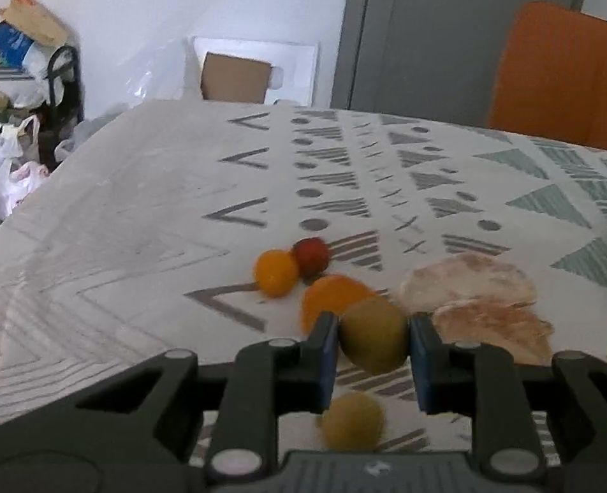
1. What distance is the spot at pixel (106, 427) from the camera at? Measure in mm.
Approx. 69 mm.
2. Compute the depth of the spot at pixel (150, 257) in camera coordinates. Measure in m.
Approx. 0.277 m.
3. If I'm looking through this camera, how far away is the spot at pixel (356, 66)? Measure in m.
Approx. 1.606 m.
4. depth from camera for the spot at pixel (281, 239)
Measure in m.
Approx. 0.299 m.
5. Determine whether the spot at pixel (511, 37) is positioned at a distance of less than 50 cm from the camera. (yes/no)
No.
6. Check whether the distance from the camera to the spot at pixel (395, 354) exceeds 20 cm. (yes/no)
No.
